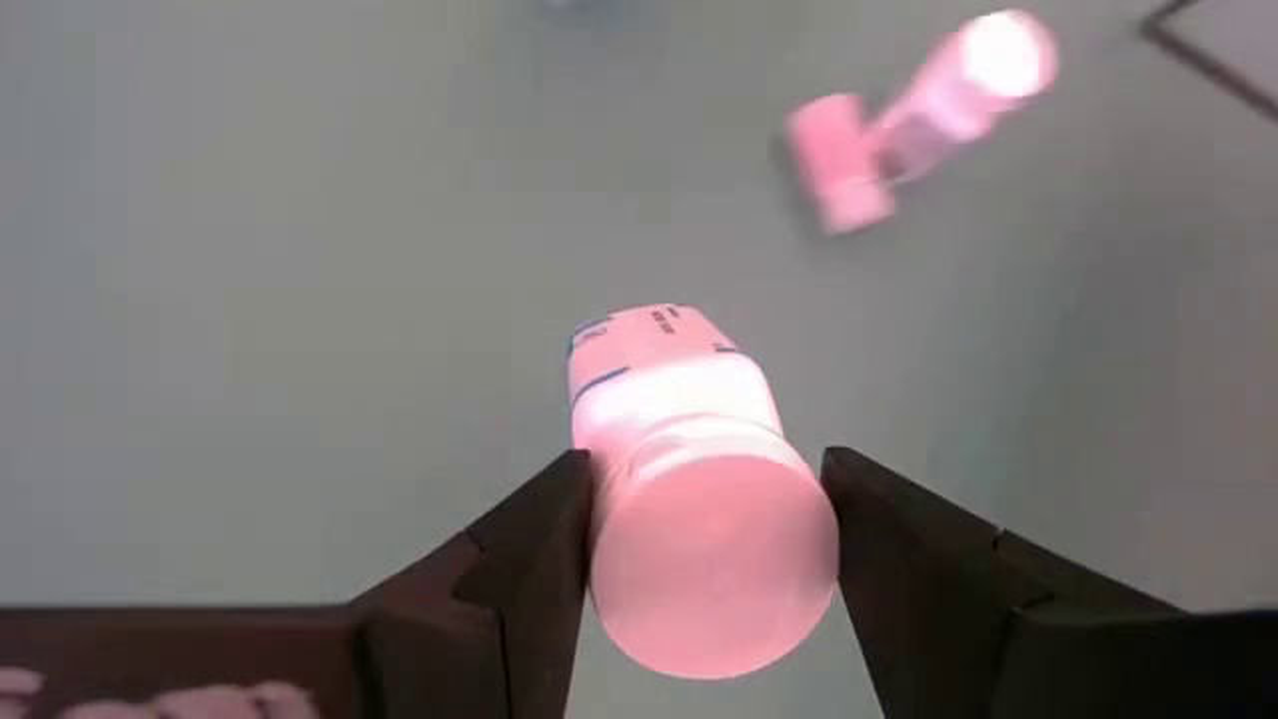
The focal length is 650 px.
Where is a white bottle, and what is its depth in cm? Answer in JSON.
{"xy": [715, 528], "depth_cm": 9.0}
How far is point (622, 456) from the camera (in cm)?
10.0
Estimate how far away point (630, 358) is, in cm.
12.1
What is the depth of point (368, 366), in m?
0.278
